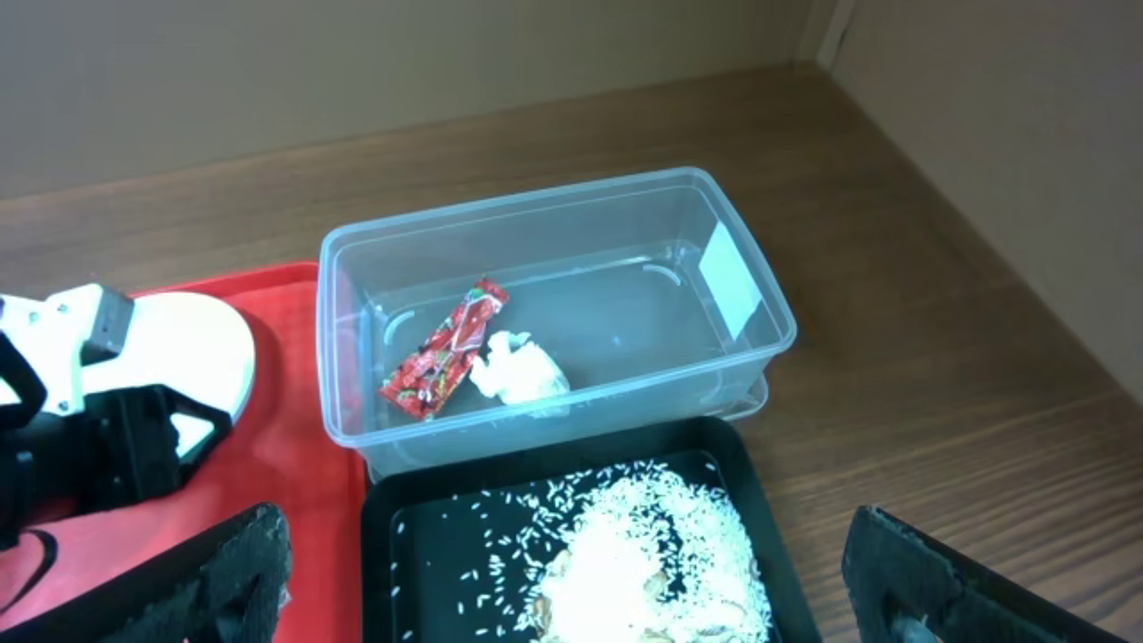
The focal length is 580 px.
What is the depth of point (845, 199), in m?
0.610
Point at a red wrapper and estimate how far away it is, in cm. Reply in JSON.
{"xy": [422, 383], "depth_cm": 45.8}
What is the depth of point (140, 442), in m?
0.320
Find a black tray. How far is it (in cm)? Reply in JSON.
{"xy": [434, 551], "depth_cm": 40.2}
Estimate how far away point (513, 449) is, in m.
0.426
